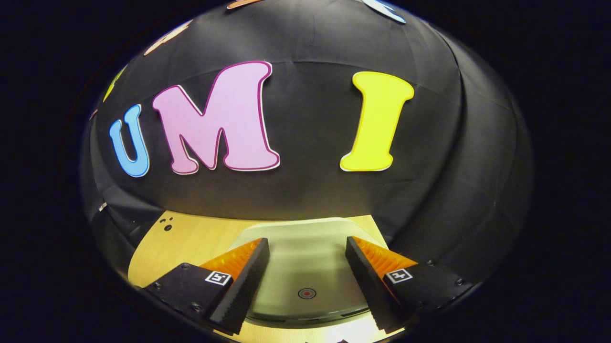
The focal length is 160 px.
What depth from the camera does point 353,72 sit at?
24.0 cm

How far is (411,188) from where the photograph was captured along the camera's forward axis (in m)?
0.46

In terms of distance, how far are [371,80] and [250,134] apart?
303mm

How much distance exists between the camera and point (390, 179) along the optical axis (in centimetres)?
43.0

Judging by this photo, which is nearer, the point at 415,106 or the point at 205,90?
the point at 205,90

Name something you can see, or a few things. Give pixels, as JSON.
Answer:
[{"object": "lid", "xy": [305, 276]}]

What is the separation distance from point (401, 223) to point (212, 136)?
2.633ft

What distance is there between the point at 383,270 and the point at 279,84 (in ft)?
1.16

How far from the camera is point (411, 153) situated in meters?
0.37

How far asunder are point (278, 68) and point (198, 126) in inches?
9.26

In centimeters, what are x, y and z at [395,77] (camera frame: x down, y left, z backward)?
(-26.0, -20.7, -23.4)

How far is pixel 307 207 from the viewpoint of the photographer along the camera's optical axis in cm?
50.6

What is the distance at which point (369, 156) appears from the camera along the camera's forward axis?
37.3 centimetres

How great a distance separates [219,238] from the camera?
509mm

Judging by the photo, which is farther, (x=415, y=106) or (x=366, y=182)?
(x=366, y=182)

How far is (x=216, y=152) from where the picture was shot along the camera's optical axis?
33.7cm

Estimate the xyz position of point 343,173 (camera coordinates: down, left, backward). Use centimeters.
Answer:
(-1.0, -10.4, -41.1)

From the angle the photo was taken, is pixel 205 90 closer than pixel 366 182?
Yes
